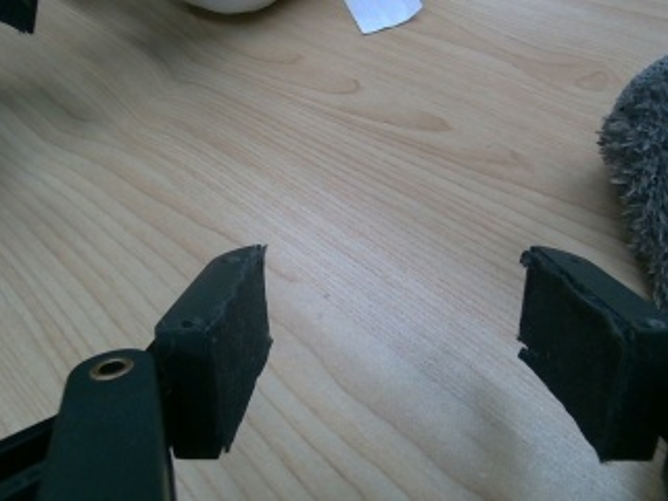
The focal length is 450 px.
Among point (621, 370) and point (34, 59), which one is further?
point (34, 59)

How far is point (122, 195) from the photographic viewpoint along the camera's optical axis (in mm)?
208

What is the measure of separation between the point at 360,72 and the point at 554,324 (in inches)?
6.93

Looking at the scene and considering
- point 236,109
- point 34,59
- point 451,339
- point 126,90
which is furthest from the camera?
point 34,59

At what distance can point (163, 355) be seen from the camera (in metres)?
0.07

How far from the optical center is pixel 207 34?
0.27 metres

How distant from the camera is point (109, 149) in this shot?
0.23 m

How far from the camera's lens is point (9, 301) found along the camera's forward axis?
188 millimetres

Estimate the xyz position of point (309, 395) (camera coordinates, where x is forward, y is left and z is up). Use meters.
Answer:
(0.145, 0.007, -0.046)

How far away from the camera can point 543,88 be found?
0.20m

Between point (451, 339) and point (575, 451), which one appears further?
point (451, 339)

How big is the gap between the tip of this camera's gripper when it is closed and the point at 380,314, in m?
0.04

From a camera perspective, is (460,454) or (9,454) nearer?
(9,454)

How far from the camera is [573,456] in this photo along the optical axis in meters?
0.12

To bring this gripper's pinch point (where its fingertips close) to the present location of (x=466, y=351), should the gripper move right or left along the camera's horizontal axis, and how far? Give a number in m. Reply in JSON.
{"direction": "right", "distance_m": 0.028}

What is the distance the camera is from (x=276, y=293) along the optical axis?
16.7 cm

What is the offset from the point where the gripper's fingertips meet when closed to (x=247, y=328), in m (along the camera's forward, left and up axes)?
(-0.023, 0.032, -0.007)

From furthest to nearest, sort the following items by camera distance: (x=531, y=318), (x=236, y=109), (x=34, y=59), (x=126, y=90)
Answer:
(x=34, y=59) > (x=126, y=90) > (x=236, y=109) > (x=531, y=318)

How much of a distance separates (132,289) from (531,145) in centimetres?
17.0

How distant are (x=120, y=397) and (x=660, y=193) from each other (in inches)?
5.83

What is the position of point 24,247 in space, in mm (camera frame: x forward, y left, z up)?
(202, 134, 1)

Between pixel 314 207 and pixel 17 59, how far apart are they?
234mm

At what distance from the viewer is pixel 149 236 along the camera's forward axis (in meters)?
0.19

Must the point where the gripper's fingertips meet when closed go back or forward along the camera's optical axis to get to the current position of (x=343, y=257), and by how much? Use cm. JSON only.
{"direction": "forward", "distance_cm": 5.8}

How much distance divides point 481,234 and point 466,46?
11.1 centimetres

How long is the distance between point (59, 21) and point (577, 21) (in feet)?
1.03

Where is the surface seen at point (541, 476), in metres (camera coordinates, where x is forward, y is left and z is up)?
(0.121, -0.057, -0.063)
